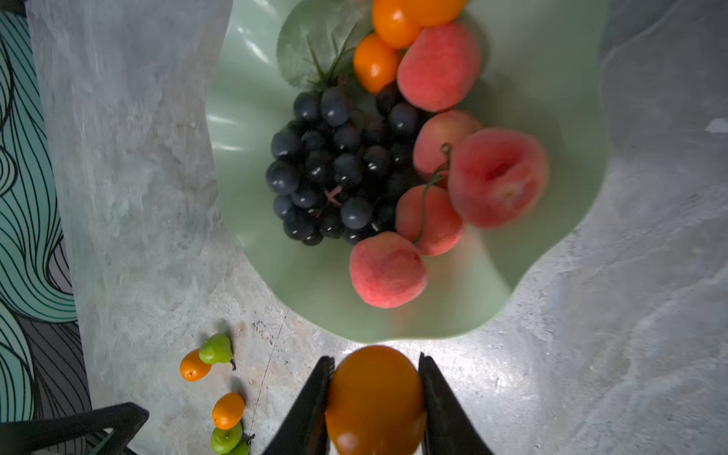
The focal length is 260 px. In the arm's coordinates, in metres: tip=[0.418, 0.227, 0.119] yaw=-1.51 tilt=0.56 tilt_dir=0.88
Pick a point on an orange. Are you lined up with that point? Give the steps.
Orange: pixel (374, 398)
Where the gripper would land: (371, 370)
Gap right in the image ≈ 0.008 m
Gap up in the image ≈ 0.005 m, after correcting for the viewing angle (in raw pixels, the point is below the landing spot)
Image right, in the arm's axes = (cos(yaw), sin(yaw)) = (cos(-1.51), sin(-1.51)) = (0.061, -0.998)
Image up, in the arm's axes = (-sin(yaw), cos(yaw)) = (0.998, 0.061)
Move = gap right × image right + gap up × image up = 0.008 × (0.061, -0.998) + 0.005 × (0.998, 0.061) = (0.005, -0.008) m
Goal = tip + move = (0.418, 0.227) + (0.005, -0.008) = (0.423, 0.219) m
Length of the move = √(0.005² + (-0.008)²) = 0.009 m
Lined up (within 0.02 m)? 0.009 < 0.02, so yes
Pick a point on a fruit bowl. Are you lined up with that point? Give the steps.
Fruit bowl: pixel (244, 118)
Where the gripper would land: (371, 370)
Gap right in the image ≈ -0.123 m
Gap up in the image ≈ 0.112 m
Image right, in the arm's axes = (cos(yaw), sin(yaw)) = (cos(-1.51), sin(-1.51)) = (0.061, -0.998)
Image up, in the arm's axes = (-sin(yaw), cos(yaw)) = (0.998, 0.061)
Move = gap right × image right + gap up × image up = -0.123 × (0.061, -0.998) + 0.112 × (0.998, 0.061) = (0.104, 0.130) m
Goal = tip + move = (0.418, 0.227) + (0.104, 0.130) = (0.522, 0.357) m
Length of the move = √(0.104² + 0.130²) = 0.166 m
Lined up (within 0.02 m)? 0.166 ≥ 0.02, so no
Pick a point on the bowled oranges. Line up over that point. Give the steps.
Bowled oranges: pixel (376, 62)
Where the gripper would land: (371, 370)
Gap right in the image ≈ -0.030 m
Gap up in the image ≈ 0.137 m
Image right, in the arm's axes = (cos(yaw), sin(yaw)) = (cos(-1.51), sin(-1.51)) = (0.061, -0.998)
Image up, in the arm's axes = (-sin(yaw), cos(yaw)) = (0.998, 0.061)
Move = gap right × image right + gap up × image up = -0.030 × (0.061, -0.998) + 0.137 × (0.998, 0.061) = (0.135, 0.038) m
Goal = tip + move = (0.418, 0.227) + (0.135, 0.038) = (0.553, 0.265) m
Length of the move = √(0.135² + 0.038²) = 0.140 m
Already lined up (within 0.02 m)? 0.140 ≥ 0.02, so no
